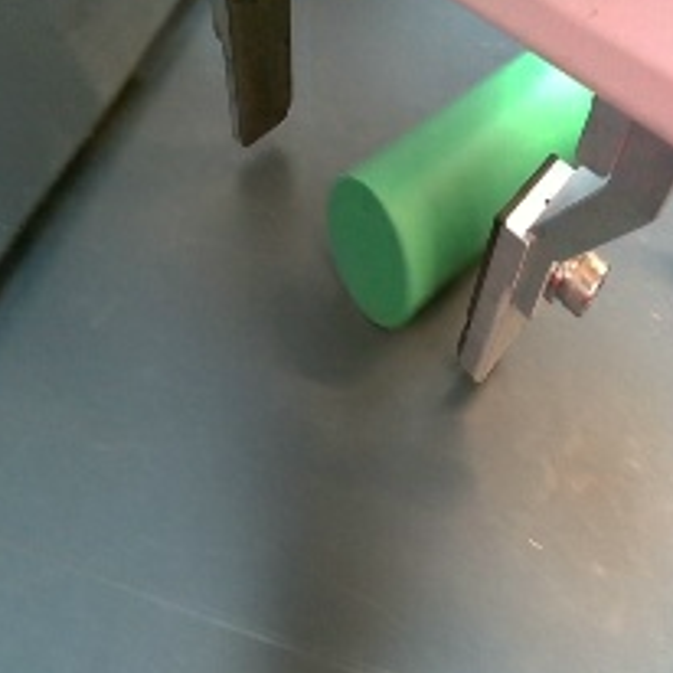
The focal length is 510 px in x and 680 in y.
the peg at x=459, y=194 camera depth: 12.8 cm
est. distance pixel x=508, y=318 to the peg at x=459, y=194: 2.9 cm
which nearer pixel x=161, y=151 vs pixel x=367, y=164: pixel x=367, y=164
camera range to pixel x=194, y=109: 18.2 cm
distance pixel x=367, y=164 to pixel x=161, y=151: 8.1 cm
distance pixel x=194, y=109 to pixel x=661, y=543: 17.2 cm
